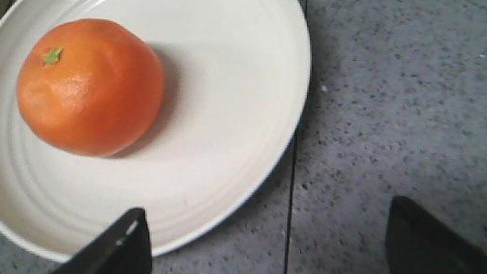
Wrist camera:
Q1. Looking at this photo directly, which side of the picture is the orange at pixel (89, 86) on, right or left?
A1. left

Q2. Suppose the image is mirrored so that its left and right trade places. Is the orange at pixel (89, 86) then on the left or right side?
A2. right

